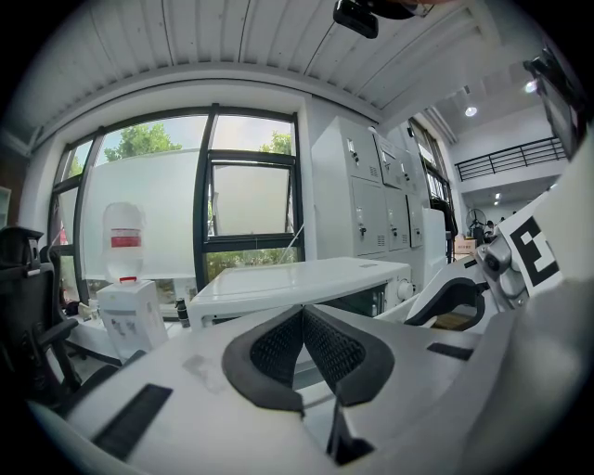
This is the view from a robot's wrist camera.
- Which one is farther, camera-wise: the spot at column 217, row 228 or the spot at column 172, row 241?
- The spot at column 217, row 228.
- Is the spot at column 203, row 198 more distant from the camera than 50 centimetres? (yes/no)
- Yes.
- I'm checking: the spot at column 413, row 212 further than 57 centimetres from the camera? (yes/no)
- Yes.
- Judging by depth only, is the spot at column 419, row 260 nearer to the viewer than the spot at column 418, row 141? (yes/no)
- Yes.
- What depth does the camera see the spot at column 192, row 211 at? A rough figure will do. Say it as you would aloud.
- Ninety-seven centimetres.
